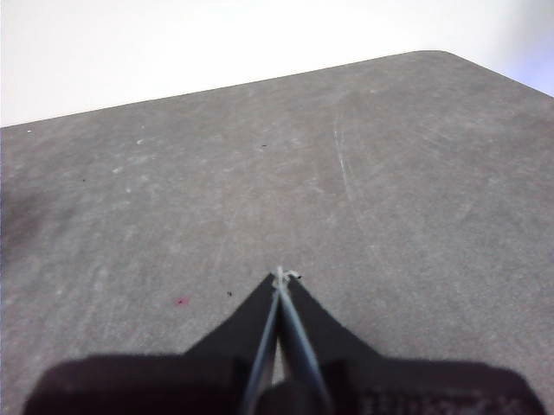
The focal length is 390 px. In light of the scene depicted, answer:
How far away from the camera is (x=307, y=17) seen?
2.206 feet

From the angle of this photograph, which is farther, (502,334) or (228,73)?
(228,73)

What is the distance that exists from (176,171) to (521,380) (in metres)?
0.44

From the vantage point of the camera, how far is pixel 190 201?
0.40 m

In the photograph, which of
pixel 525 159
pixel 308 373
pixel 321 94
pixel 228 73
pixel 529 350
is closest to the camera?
pixel 308 373

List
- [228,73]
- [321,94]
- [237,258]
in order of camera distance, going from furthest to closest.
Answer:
1. [228,73]
2. [321,94]
3. [237,258]

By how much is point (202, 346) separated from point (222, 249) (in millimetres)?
251

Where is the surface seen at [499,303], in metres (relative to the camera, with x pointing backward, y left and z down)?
(-0.252, -0.138, 0.063)

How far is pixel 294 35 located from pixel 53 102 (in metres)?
0.44

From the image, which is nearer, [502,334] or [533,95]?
[502,334]

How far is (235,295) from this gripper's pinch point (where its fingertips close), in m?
0.16

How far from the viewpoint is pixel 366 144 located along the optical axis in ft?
1.50

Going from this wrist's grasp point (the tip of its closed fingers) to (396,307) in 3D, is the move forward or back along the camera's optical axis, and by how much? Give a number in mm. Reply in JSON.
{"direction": "forward", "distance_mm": 126}

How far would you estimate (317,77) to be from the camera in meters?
0.70

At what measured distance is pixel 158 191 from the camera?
0.43 m

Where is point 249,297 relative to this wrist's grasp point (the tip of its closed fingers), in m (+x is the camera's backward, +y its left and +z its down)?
(0.026, 0.009, -0.001)

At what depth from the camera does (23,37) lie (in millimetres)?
621

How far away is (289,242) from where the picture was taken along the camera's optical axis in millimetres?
328

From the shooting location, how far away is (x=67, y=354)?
0.856ft

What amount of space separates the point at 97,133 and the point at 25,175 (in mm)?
128

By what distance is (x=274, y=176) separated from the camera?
0.42 meters

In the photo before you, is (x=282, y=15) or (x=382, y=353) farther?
(x=282, y=15)

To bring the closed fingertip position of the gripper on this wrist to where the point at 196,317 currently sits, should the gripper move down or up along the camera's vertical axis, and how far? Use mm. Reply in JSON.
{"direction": "down", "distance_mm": 53}

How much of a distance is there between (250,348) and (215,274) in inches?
9.17

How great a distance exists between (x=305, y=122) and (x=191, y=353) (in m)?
0.48

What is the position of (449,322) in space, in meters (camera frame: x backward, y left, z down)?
(-0.245, -0.104, 0.073)

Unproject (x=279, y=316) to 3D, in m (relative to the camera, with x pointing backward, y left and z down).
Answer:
(-0.116, 0.001, 0.033)
